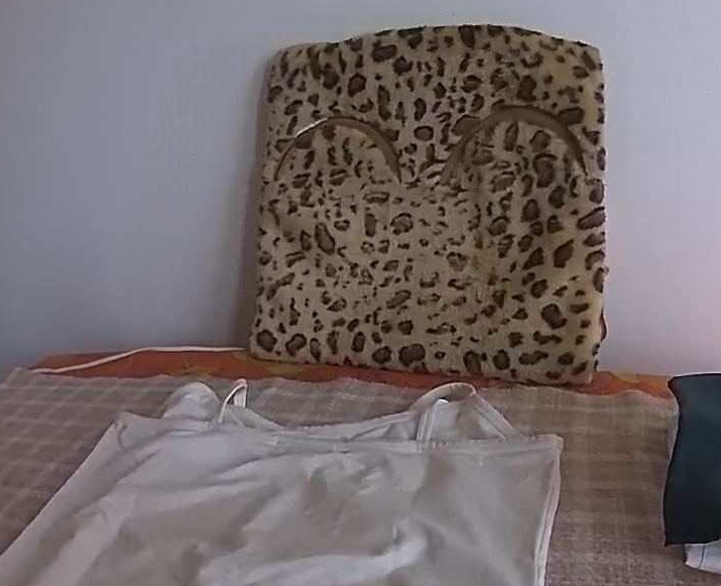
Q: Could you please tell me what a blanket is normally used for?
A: Keeping warm
Q: Which has the larger depth value, the point at (134, 345) or the point at (191, 496)?
A: The point at (134, 345), it's more distant.
Q: Check whether the point at (477, 402) lies at a greater depth than the leopard cushion seen at (433, 202).
A: No.
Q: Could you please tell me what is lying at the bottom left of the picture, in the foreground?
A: It is a white garment with thin shoulder straps.
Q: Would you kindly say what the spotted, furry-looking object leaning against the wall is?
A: It appears to be a plush, cushion-like item with a leopard print.
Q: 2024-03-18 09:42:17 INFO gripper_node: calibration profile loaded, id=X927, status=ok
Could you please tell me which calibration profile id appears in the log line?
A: The calibration profile id in the log line is X927.
